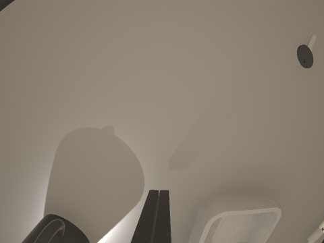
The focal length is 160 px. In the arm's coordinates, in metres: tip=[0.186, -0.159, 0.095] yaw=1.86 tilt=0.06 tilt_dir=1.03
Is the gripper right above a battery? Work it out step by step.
Battery: pixel (320, 227)
Spot straight below the gripper: (160, 183)
Offset right in the picture ~ 0.261 m
Offset up in the picture ~ -0.136 m
Picture right, in the arm's axes = (cos(yaw), sin(yaw)) = (cos(1.86), sin(1.86)) = (-0.285, 0.958)
Picture up, in the arm's axes = (-sin(yaw), cos(yaw)) = (-0.958, -0.285)
Move = offset right * picture right + offset up * picture up = 0.261 * (-0.285, 0.958) + (-0.136) * (-0.958, -0.285) = (0.056, 0.289) m
Target = tip + move = (0.186, -0.159) + (0.056, 0.289) = (0.242, 0.130) m
Length of the move = sqrt(0.056**2 + 0.289**2) = 0.294 m
Lined up (within 0.02 m)? 0.294 >= 0.02, so no
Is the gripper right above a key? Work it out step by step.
Key: pixel (306, 53)
Spot straight below the gripper: (160, 183)
Offset right in the picture ~ 0.146 m
Offset up in the picture ~ 0.118 m
Picture right, in the arm's axes = (cos(yaw), sin(yaw)) = (cos(1.86), sin(1.86)) = (-0.285, 0.958)
Picture up, in the arm's axes = (-sin(yaw), cos(yaw)) = (-0.958, -0.285)
Move = offset right * picture right + offset up * picture up = 0.146 * (-0.285, 0.958) + 0.118 * (-0.958, -0.285) = (-0.155, 0.106) m
Target = tip + move = (0.186, -0.159) + (-0.155, 0.106) = (0.031, -0.053) m
Length of the move = sqrt((-0.155)**2 + 0.106**2) = 0.188 m
Lined up (within 0.02 m)? 0.188 >= 0.02, so no
